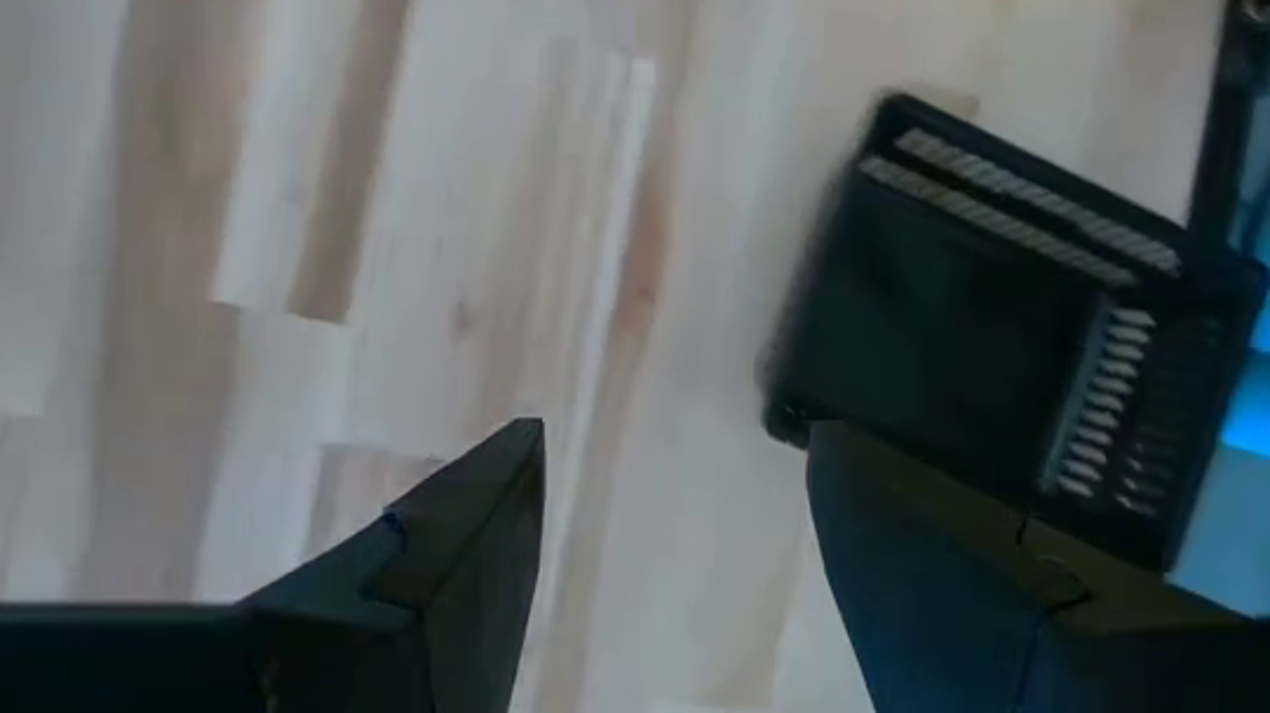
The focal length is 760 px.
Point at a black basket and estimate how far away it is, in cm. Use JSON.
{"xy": [1017, 331], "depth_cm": 30.3}
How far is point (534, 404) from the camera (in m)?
0.272
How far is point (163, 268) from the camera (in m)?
0.248
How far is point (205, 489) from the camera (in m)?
0.253
